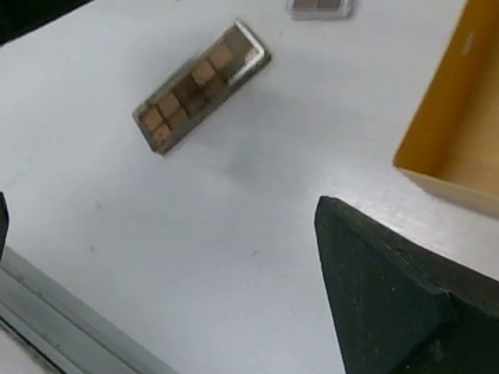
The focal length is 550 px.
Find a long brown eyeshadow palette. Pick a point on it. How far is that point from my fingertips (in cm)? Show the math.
Where the fingertips would meet: pixel (157, 209), depth: about 14.9 cm
Long brown eyeshadow palette: pixel (209, 79), depth: about 46.7 cm
Ahead = object depth - fingertip depth = 46.7 - 14.9 = 31.8 cm
Right of the fingertips: about 3.1 cm
Down from the fingertips: about -7.0 cm
Total distance = sqrt(ahead^2 + right^2 + down^2) = sqrt(31.8^2 + 3.1^2 + (-7.0)^2) = 32.7 cm
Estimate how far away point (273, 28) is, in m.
0.453
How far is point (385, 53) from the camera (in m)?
0.394
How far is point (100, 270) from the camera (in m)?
0.485
